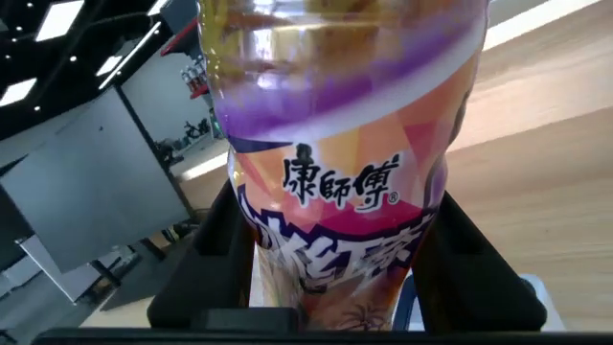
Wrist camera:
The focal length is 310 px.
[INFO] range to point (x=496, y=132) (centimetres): 45.8
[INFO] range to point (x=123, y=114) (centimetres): 59.7
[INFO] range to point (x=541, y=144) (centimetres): 40.8
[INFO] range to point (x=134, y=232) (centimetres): 72.8
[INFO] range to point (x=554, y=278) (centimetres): 26.6
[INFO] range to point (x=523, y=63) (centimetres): 39.4
